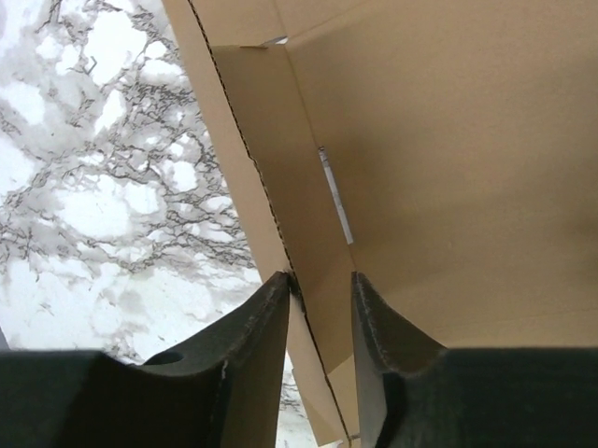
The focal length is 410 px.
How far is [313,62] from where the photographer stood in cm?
22.4

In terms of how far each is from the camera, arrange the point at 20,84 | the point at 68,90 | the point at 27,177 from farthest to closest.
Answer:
the point at 27,177, the point at 20,84, the point at 68,90

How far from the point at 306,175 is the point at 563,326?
0.513 feet

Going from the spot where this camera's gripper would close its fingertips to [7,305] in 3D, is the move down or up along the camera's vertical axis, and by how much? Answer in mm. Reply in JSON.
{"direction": "down", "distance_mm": 60}

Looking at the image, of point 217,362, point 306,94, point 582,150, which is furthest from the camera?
point 306,94

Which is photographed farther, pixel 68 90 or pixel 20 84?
pixel 20 84

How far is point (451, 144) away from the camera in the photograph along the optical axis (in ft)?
0.661

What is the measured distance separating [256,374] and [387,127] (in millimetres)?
164

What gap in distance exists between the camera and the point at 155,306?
33.1 centimetres

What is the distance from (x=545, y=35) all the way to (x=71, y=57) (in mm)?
303

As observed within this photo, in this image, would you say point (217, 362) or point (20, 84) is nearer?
point (217, 362)

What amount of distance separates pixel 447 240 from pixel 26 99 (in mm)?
332

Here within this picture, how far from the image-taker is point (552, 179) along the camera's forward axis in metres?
0.184

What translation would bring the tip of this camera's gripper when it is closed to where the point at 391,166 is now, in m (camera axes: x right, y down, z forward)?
(0.043, -0.052, 0.070)

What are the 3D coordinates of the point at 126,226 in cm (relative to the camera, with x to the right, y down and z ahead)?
(-13.0, 0.2, 32.2)

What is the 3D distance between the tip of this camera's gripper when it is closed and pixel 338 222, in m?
0.091

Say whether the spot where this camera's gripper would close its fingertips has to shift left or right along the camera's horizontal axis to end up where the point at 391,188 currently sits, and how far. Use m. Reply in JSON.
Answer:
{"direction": "right", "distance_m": 0.044}

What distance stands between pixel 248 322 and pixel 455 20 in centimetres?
17.4

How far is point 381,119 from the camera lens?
21.4cm

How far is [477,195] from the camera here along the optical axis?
0.202 metres

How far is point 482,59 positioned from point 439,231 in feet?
0.292

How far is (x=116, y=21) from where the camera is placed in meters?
0.277

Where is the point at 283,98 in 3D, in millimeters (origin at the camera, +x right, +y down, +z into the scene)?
(-8, -66, 215)

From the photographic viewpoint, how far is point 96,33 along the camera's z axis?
287mm

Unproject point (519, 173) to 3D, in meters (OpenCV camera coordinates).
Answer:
(0.109, -0.025, 0.190)

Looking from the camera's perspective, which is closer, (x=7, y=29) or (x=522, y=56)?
(x=522, y=56)

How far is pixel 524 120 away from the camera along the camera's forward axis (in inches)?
7.23
